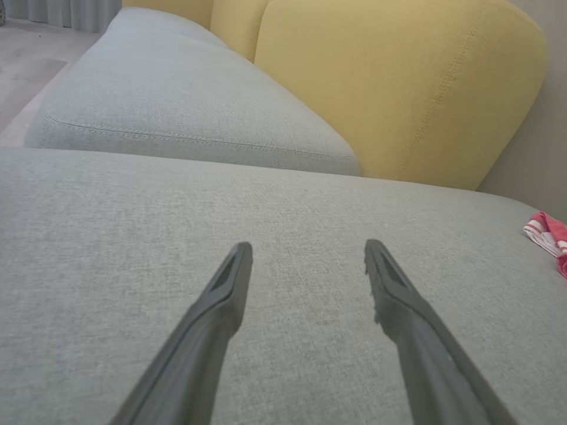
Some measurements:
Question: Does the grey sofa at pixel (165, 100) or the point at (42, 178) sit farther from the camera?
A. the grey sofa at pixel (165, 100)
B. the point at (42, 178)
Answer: A. the grey sofa at pixel (165, 100)

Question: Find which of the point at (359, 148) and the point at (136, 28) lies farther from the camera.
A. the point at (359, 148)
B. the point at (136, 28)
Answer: B. the point at (136, 28)

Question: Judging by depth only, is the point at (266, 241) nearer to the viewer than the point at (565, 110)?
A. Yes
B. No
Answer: A. Yes

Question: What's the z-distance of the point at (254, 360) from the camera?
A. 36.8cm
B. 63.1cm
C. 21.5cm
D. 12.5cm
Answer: D. 12.5cm

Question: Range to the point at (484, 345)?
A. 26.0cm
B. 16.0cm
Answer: B. 16.0cm

